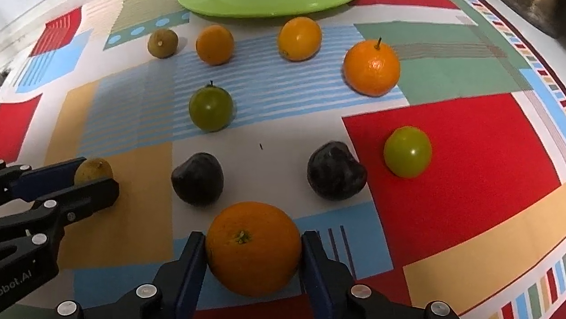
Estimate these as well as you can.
Can you tell how far the small shiny green fruit near column 407, row 150 is from the camera? Tell me briefly. About 13.2 centimeters from the camera.
Can you tell how far the big round orange near column 252, row 239 is from the camera? Tell me briefly. About 10.1 centimeters from the camera.
Would a ruler show the big round orange near column 252, row 239 as wider than 7 centimeters? (Y/N) N
Estimate, in the real 3D scene, the distance from the small shiny green fruit near column 407, row 150 to the big round orange near column 252, row 239. Tell me briefly. Around 9.5 centimeters, point to point.
